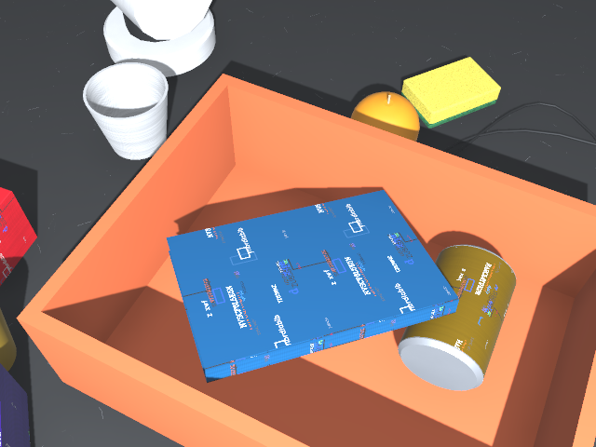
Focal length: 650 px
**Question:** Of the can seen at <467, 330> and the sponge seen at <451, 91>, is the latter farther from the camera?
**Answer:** Yes

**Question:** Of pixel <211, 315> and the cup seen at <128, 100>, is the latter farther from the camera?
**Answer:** Yes

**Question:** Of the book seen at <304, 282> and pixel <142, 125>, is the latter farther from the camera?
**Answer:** Yes

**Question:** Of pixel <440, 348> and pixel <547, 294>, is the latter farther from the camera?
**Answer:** Yes

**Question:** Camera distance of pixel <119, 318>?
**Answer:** Estimated at 23.6 inches.

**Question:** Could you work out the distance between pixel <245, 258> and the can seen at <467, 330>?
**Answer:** About 7.6 inches, straight-line.

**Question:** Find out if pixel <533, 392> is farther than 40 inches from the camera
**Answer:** No

